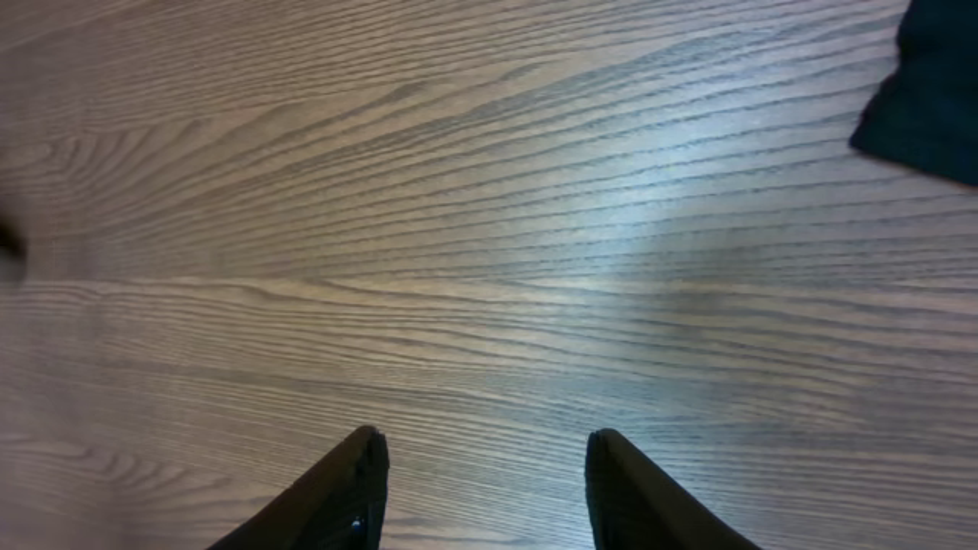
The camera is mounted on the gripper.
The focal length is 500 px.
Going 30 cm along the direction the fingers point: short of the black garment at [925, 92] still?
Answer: No.
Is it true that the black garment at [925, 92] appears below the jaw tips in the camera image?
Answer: No.
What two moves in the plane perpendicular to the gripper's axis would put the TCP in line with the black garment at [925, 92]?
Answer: Right 18.3 cm, up 5.5 cm.
